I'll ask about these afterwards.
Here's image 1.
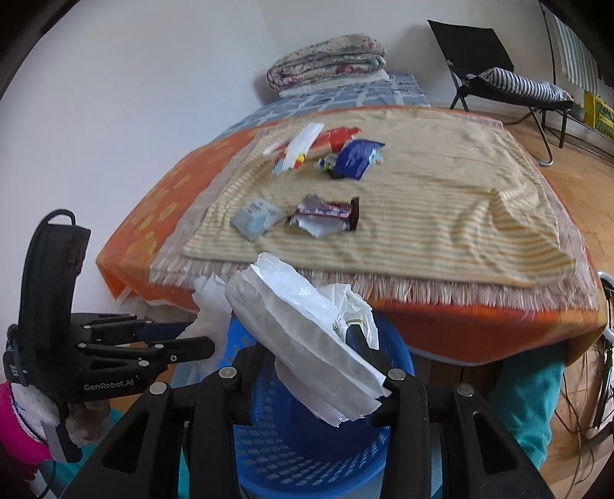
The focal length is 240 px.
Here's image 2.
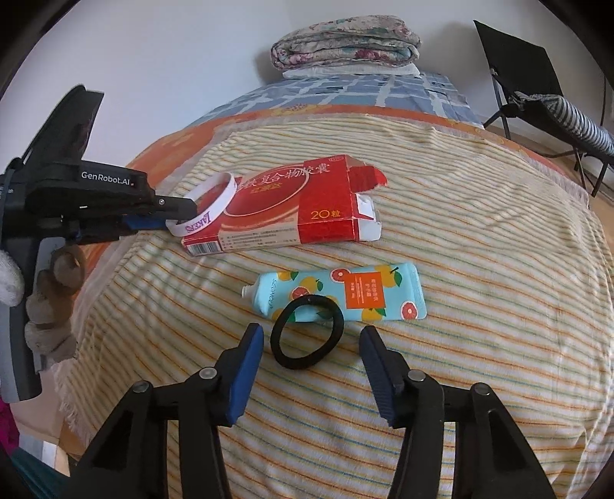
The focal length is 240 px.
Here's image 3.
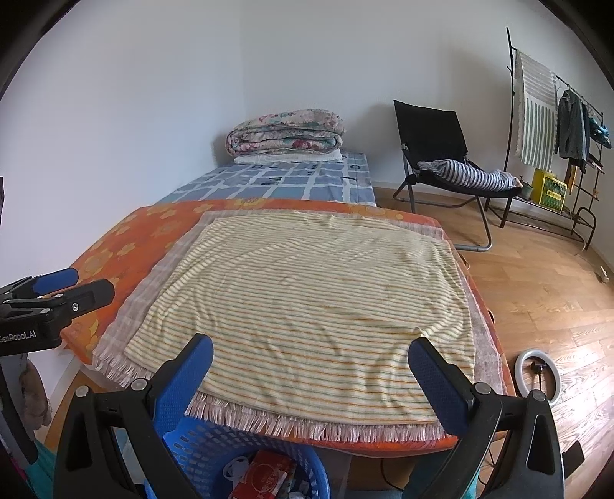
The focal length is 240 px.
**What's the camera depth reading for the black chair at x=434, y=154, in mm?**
1292 mm

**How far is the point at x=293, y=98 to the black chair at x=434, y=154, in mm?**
1172 mm

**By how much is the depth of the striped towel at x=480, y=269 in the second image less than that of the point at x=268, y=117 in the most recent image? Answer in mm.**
1074 mm

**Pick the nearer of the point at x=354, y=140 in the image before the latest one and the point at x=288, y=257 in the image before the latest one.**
The point at x=288, y=257 in the image before the latest one

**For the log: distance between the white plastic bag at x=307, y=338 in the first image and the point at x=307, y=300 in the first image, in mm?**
18 mm

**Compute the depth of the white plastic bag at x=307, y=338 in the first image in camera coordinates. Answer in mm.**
83 mm

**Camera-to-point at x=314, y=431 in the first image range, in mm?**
355 mm

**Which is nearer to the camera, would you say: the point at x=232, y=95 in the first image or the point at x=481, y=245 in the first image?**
The point at x=481, y=245 in the first image

